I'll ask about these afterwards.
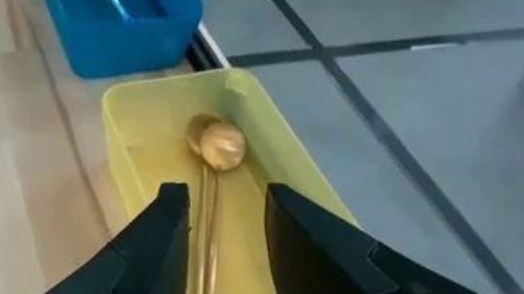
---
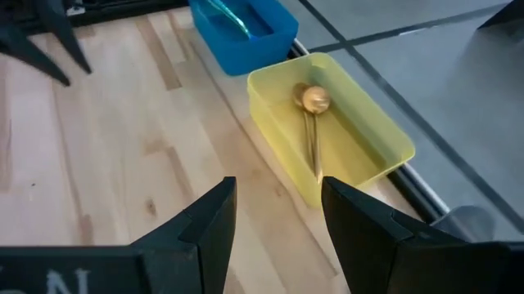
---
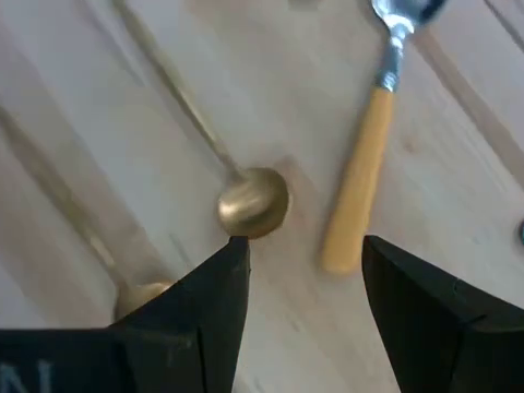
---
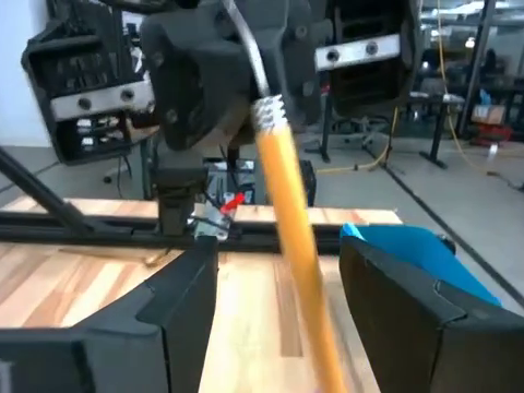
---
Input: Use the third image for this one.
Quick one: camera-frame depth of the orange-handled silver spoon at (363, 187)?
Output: 17.7 cm.
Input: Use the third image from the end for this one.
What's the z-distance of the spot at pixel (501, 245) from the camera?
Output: 3.9 cm.
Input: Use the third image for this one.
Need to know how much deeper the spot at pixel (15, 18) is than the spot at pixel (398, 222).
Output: 2.8 cm.
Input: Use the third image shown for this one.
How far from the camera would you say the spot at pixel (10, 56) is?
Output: 20.9 cm.
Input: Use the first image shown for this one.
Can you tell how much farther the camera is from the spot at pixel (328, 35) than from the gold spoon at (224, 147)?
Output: 175.6 cm.
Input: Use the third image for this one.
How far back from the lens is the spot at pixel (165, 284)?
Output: 19.4 cm.
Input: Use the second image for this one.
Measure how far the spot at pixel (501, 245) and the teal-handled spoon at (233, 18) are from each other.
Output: 47.6 cm.
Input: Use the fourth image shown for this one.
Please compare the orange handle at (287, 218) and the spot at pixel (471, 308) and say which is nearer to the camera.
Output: The spot at pixel (471, 308).
